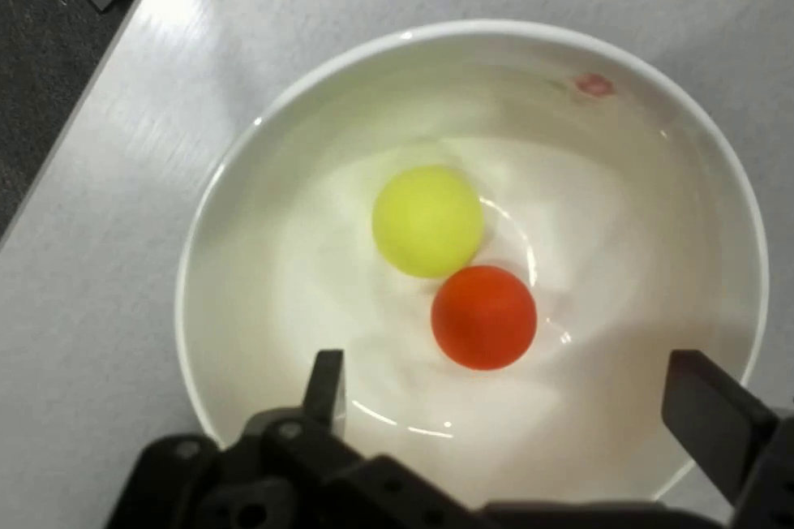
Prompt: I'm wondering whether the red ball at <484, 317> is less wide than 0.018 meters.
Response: No

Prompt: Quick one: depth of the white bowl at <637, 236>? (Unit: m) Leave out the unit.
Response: 0.209

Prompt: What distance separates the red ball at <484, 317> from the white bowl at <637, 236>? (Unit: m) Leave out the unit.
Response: 0.060

